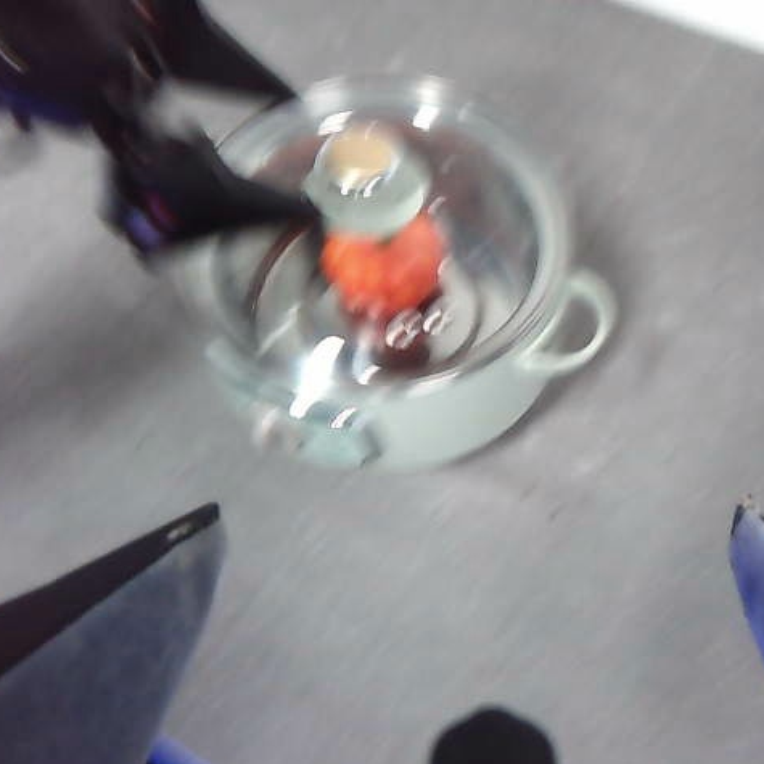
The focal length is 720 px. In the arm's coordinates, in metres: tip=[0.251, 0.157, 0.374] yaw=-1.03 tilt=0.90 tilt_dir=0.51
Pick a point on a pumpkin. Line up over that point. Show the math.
Pumpkin: pixel (385, 269)
Going straight down, the gripper lands at: (452, 720)
Error right in the image ≈ -0.051 m
Error up in the image ≈ 0.247 m
Image right, in the arm's axes = (cos(yaw), sin(yaw)) = (cos(-1.03), sin(-1.03)) = (0.515, -0.857)
Image up, in the arm's axes = (-sin(yaw), cos(yaw)) = (0.857, 0.515)
Move = error right × image right + error up × image up = -0.051 × (0.515, -0.857) + 0.247 × (0.857, 0.515) = (0.185, 0.171) m
Goal = tip + move = (0.251, 0.157) + (0.185, 0.171) = (0.436, 0.328) m
Length of the move = √(0.185² + 0.171²) = 0.252 m
Already lined up (within 0.02 m)? 0.252 ≥ 0.02, so no
